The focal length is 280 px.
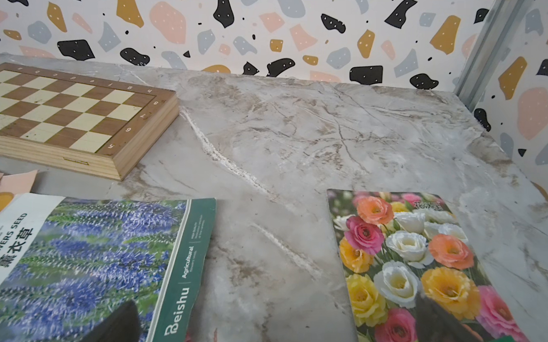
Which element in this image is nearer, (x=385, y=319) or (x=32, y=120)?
(x=385, y=319)

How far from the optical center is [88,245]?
0.215 metres

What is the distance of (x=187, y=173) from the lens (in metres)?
0.282

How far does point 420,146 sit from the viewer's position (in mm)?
339

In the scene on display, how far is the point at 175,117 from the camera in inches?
13.67

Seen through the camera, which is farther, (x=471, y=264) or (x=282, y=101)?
(x=282, y=101)

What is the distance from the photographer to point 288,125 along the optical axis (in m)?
0.355

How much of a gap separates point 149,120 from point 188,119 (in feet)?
0.207

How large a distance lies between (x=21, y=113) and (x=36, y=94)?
37 mm

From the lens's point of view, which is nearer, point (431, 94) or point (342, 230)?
point (342, 230)

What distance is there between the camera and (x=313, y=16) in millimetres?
426

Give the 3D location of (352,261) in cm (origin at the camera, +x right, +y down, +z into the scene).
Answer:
(6.2, 6.6, 22.3)

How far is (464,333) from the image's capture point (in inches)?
3.05

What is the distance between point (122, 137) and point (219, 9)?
10.54 inches

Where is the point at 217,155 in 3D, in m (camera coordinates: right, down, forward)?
(-0.061, -0.017, 0.303)

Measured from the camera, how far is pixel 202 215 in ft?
0.779

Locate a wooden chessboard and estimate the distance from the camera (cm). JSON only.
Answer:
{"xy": [36, 111], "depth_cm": 29.0}

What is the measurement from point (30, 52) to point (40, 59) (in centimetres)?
7.4
